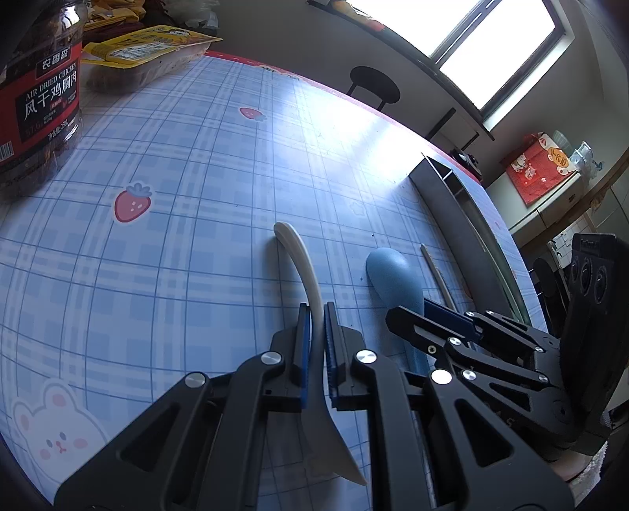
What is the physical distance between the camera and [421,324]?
130mm

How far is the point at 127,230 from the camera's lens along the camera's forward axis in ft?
0.34

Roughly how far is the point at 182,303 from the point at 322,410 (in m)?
0.08

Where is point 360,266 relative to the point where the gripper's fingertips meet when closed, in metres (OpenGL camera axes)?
(0.034, 0.025, -0.042)

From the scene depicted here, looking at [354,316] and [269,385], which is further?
[354,316]

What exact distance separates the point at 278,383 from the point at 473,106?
1988 millimetres

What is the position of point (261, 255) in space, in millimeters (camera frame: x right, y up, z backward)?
(-31, -2, -139)

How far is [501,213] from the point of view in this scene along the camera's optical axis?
4.841ft

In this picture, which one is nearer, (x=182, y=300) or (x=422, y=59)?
(x=182, y=300)

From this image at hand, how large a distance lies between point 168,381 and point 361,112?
46.2 centimetres

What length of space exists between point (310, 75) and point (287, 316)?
117.0 centimetres

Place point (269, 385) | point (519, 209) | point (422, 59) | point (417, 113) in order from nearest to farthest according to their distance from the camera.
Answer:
point (269, 385)
point (422, 59)
point (417, 113)
point (519, 209)

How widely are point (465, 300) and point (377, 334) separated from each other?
14.8 cm

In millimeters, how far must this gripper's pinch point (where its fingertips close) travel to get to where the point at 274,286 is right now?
27

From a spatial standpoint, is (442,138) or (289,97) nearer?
(289,97)

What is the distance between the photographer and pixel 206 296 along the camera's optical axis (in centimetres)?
11.1

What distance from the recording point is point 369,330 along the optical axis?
0.15 m

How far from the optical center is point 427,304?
6.17 inches

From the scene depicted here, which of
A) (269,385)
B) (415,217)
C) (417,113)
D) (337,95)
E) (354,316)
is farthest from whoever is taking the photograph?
(417,113)

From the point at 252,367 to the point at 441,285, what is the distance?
0.20 metres

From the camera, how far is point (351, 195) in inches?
8.44

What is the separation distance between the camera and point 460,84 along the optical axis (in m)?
1.11

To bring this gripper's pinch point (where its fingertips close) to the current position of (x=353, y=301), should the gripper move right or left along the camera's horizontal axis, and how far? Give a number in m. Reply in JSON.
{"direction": "right", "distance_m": 0.025}

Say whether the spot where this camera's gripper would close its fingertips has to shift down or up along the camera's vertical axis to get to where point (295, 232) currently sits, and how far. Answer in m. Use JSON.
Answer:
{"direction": "up", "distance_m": 0.046}

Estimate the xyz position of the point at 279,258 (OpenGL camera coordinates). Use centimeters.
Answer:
(-2.1, -0.4, -14.3)

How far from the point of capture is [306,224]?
16.8cm

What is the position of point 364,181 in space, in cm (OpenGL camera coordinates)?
(5.2, 7.4, -24.2)
